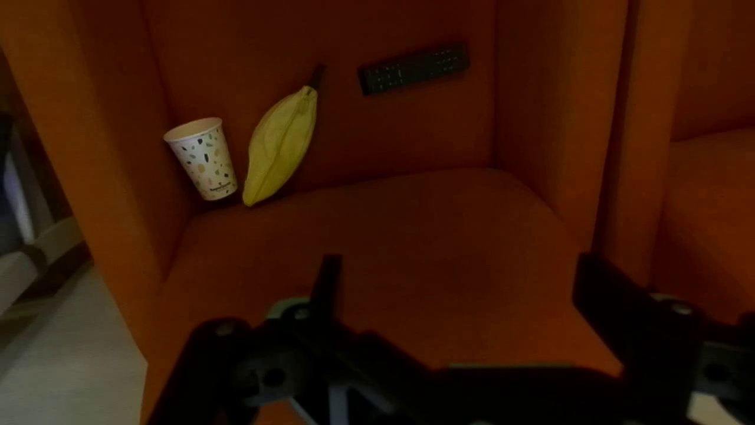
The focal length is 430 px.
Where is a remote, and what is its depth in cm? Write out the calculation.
Pixel: (414, 68)
Edges: (360, 82), (467, 54)
Size in pixels = √((467 - 360)² + (82 - 54)²) = 111 px
Actual size ≈ 18.2 cm
Depth = focal length × actual size / size in pixels = 430 × 18.2 / 111 = 70.5 cm
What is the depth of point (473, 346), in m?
0.438
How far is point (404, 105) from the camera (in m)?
0.747
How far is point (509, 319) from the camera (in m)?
0.463
